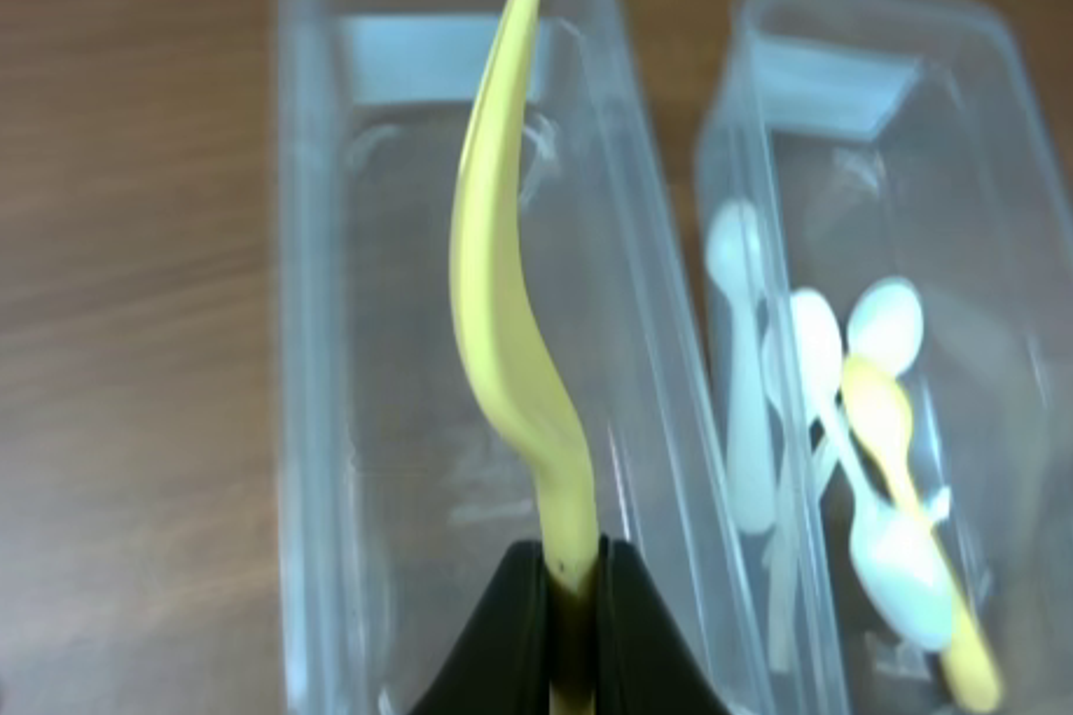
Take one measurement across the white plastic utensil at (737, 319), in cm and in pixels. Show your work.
Real size: about 16.2 cm
Edge pixels: (731, 202), (750, 533)
Size in the image = sqrt((750 - 731)^2 + (533 - 202)^2) = 332 px
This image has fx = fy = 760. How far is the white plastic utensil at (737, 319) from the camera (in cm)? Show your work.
Depth = focal length * real size / size in the image = 760 * 16.2 / 332 = 37.1 cm
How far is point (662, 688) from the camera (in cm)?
6.0
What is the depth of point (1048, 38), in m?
0.498
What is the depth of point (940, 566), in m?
0.333
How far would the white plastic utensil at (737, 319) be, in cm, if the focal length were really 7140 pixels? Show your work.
Depth = focal length * real size / size in the image = 7140 * 16.2 / 332 = 348.4 cm
